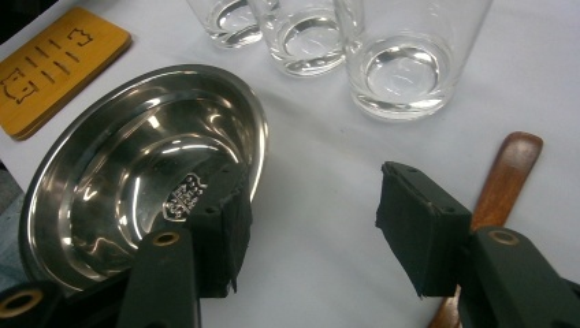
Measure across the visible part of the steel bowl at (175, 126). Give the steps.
Physical size ≈ 13.4 cm
Opposite edges: (19, 237), (257, 100)
Size in the image = √((257 - 19)² + (237 - 100)²) = 275 px
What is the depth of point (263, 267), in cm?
15.6
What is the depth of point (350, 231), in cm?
15.3
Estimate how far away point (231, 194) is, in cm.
8.3
